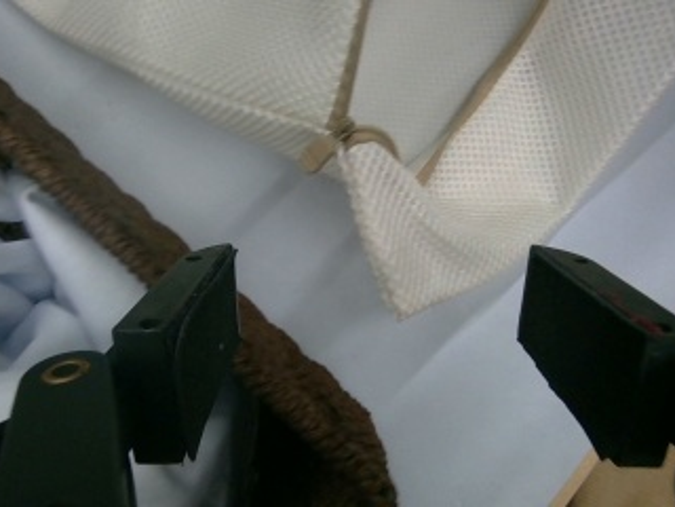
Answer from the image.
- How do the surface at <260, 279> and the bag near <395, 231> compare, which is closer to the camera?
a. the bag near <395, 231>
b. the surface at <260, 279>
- a. the bag near <395, 231>
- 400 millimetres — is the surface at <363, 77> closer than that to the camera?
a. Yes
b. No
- a. Yes
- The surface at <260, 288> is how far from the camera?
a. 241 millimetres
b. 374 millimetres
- a. 241 millimetres
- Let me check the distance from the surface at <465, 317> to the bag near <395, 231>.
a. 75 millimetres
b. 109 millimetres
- a. 75 millimetres
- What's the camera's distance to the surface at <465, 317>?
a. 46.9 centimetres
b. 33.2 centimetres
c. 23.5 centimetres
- c. 23.5 centimetres
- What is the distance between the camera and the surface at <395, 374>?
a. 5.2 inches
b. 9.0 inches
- b. 9.0 inches
